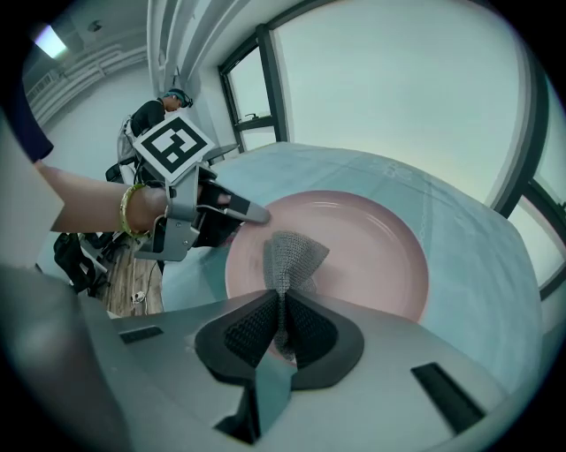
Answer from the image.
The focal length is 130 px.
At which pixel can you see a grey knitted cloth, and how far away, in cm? (292, 255), 11.8 centimeters
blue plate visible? no
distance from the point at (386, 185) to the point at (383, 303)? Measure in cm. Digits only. 29.7
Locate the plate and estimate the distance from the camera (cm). (370, 255), 16.7 centimeters
